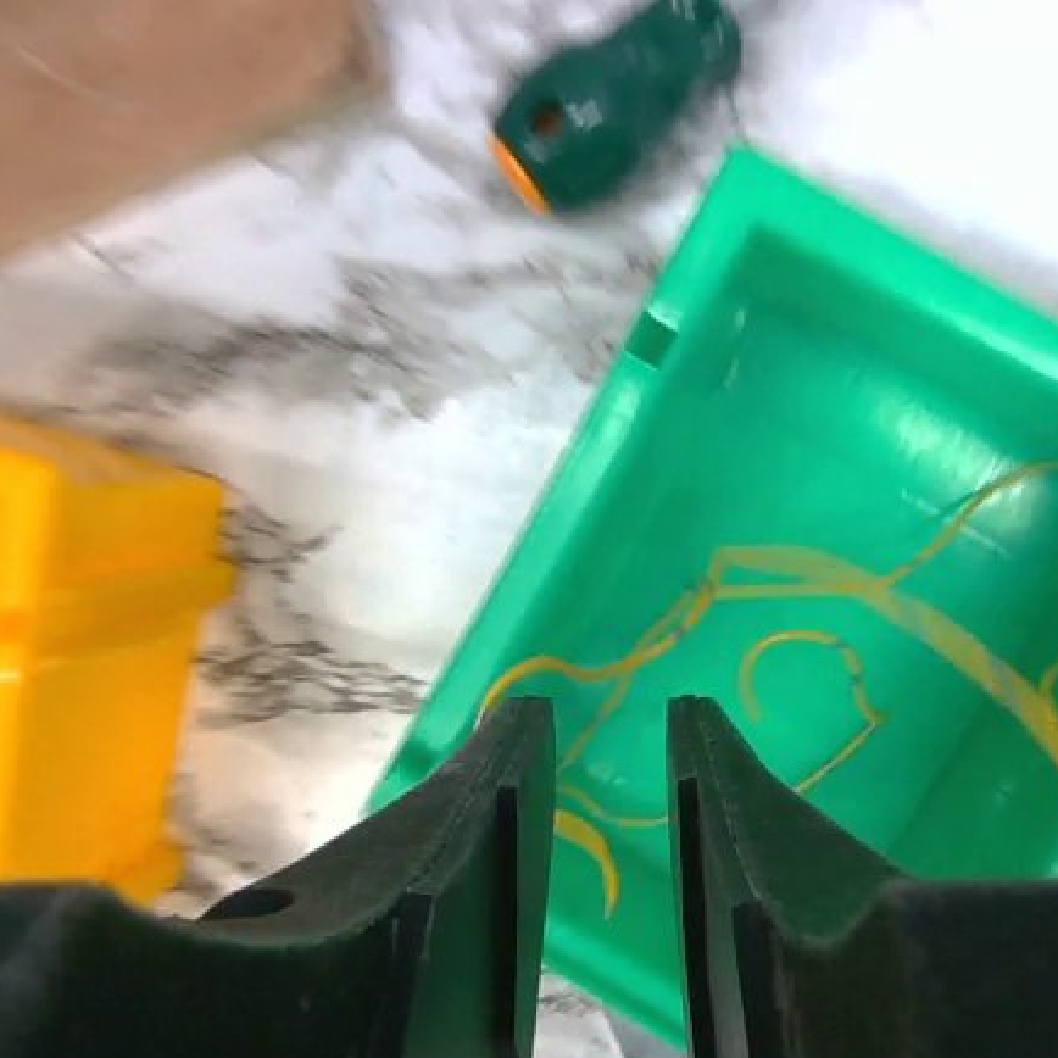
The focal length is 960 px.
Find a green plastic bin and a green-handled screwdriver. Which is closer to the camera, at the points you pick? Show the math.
Green plastic bin: at (817, 388), depth: about 23.4 cm
Green-handled screwdriver: at (596, 108), depth: about 20.7 cm
Comparison: 20.7 < 23.4
Answer: green-handled screwdriver
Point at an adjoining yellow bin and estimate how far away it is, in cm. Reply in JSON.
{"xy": [42, 574], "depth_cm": 19.2}
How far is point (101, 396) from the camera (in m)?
0.27
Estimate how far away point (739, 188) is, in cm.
15.7
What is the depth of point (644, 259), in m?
0.24
